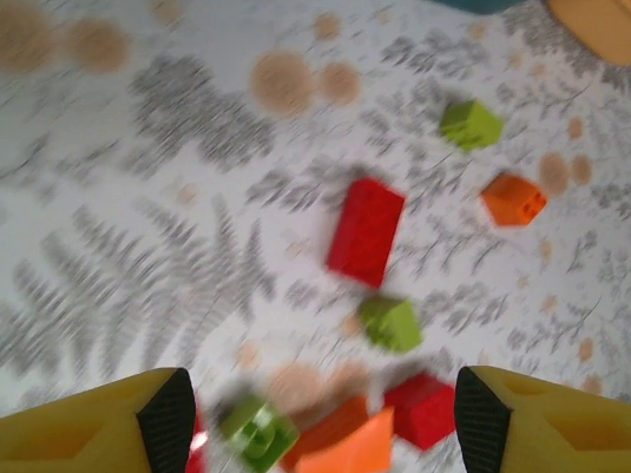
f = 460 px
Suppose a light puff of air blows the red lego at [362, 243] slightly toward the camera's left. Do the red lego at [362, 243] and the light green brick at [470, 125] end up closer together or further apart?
Further apart.
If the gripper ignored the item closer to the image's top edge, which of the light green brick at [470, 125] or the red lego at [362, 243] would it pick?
The red lego.
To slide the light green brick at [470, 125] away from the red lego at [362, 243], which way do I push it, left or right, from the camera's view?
Right.
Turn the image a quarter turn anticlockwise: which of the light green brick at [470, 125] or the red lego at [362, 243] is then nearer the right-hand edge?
The red lego.
